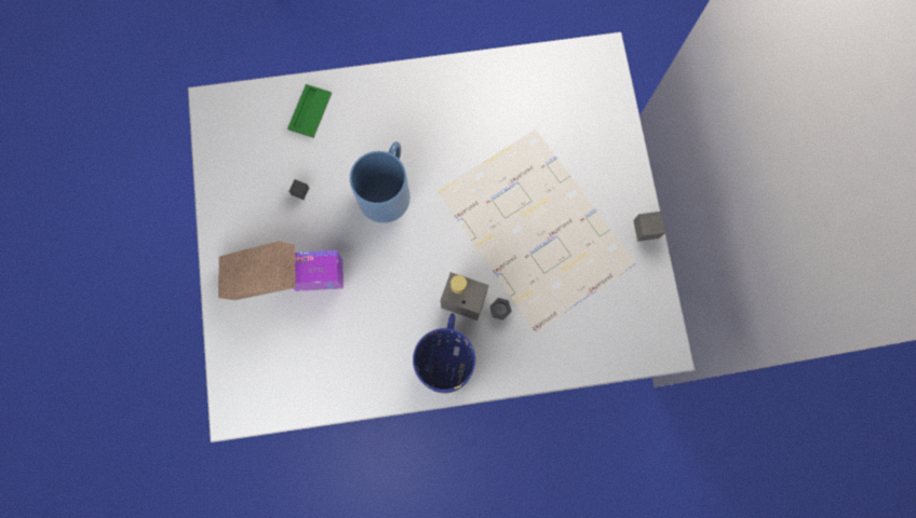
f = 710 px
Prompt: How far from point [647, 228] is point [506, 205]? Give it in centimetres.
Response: 24 cm

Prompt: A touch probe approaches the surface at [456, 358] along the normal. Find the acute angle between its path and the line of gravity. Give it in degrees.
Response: 0°

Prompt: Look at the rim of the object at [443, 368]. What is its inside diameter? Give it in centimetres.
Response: 9 cm

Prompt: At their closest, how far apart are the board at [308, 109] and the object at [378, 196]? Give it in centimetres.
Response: 12 cm

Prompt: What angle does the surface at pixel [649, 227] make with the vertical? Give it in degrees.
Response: 90°

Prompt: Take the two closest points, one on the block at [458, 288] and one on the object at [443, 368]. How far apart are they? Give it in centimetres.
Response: 1 cm

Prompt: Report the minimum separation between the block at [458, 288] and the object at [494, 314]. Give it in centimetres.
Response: 1 cm

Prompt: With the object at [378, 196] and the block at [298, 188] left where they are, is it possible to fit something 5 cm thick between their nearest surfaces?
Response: Yes

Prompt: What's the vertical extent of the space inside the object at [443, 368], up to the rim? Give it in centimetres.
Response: 10 cm

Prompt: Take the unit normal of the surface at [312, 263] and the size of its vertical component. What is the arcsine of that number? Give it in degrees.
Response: 90°

